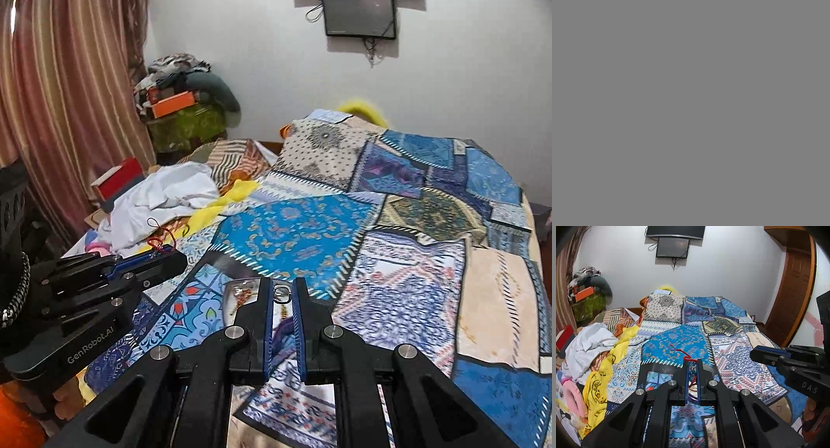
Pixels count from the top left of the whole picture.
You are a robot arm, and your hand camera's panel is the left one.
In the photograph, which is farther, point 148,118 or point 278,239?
point 148,118

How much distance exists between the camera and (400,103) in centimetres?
112.8

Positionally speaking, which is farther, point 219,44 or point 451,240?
point 219,44

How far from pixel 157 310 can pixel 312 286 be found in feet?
0.742

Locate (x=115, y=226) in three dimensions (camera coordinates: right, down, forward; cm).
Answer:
(-56.3, 0.8, 70.9)

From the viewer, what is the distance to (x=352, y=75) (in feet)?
3.807

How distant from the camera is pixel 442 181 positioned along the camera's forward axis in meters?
0.530

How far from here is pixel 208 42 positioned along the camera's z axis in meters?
1.364

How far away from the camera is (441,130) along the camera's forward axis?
3.588 ft

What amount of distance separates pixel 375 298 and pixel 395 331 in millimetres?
61

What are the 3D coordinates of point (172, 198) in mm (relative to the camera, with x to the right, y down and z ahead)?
(-351, -88, 761)

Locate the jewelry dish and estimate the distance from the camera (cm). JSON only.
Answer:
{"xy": [233, 294], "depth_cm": 27.9}

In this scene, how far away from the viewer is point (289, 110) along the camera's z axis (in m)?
1.501

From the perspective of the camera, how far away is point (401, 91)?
1.080 metres

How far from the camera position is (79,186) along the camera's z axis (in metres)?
1.245

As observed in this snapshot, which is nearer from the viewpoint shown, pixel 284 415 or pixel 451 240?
pixel 284 415

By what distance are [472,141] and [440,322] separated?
0.746 metres

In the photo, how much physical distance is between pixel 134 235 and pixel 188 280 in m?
0.473
